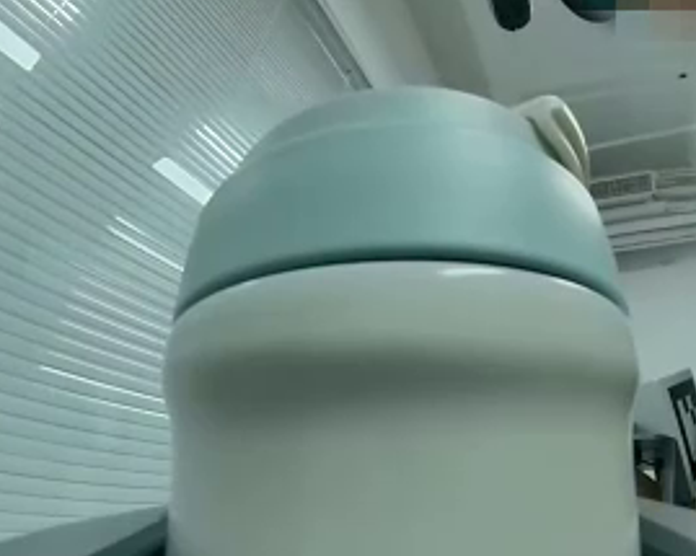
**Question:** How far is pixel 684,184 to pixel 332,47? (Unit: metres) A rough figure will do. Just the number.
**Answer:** 2.8

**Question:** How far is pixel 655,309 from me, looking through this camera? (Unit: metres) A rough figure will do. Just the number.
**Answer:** 2.5

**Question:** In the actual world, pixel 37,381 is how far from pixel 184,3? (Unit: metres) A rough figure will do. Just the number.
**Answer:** 0.7

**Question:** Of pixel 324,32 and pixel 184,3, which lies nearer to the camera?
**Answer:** pixel 184,3

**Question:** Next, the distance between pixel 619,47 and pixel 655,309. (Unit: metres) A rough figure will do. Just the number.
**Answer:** 1.9

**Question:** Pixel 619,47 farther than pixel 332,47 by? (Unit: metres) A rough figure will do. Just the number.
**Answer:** 0.6

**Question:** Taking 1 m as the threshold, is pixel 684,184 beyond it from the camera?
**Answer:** Yes.

